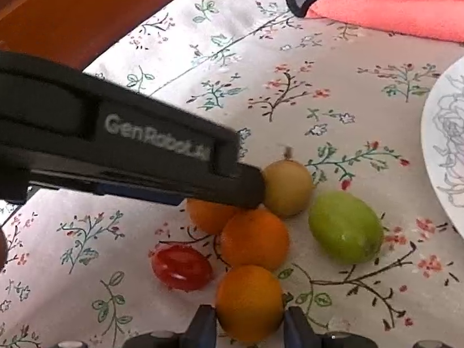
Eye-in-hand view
Q: Suppose the fingers open to 60 mm. Is the red tomato at pixel (181, 268) too wide to slip between them? Return JSON.
A: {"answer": false}
Q: in this photo, which way does the red tomato at pixel (181, 268) have to slide to end up at the green fruit at pixel (345, 227): right or left? Return JSON.
A: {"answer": "right"}
Q: Does the green fruit at pixel (345, 227) come in narrower than 20 mm? Return JSON.
A: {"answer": false}
Q: Left or right: which way does the red tomato at pixel (181, 268) travel to reach the brown kiwi-like fruit at pixel (288, 189) in this shot? Return JSON.
A: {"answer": "right"}
Q: With the red tomato at pixel (181, 268) as the reference, is the brown kiwi-like fruit at pixel (288, 189) down or up on screen? Return JSON.
A: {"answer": "up"}
